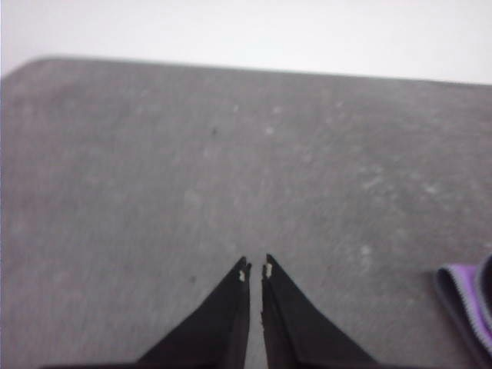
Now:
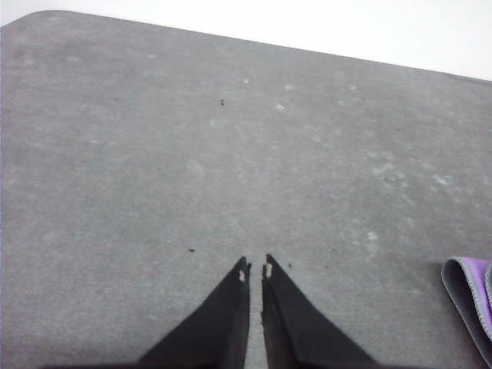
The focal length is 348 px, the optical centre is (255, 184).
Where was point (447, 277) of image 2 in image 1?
[440, 285]
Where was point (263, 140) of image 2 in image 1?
[255, 164]
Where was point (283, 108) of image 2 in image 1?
[272, 132]
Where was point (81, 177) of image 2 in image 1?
[84, 217]
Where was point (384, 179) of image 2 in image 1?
[374, 192]
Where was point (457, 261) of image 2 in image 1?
[446, 270]
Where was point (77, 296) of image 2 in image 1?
[87, 334]
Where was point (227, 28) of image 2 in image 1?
[215, 57]
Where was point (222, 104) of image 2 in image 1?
[214, 133]
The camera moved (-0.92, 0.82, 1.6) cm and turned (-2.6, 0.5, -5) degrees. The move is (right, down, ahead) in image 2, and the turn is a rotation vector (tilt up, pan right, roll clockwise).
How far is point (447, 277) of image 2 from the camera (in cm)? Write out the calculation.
In image 1: (440, 285)
Lens distortion: small
With the camera's turn undone = (440, 285) rotated by (2.6, -0.5, 5) degrees = (425, 283)
Disparity in x = 425 - 447 = -22 px
Pixels from centre = 425 - 255 = 170 px
Depth = (focal length × move right - pixels from centre × move ahead) / disparity = (348 × (-0.92) - 170 × 1.6) / (-22) = (-320.16 - 272) / (-22) = -592.16 / (-22) = 26.9 cm
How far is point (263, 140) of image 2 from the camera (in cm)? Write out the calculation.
In image 1: (255, 164)
Lens distortion: small
With the camera's turn undone = (255, 164) rotated by (2.6, -0.5, 5) degrees = (254, 148)
Disparity in x = 254 - 263 = -9 px, too small to triangulate
Depth ≈ 39.8 cm
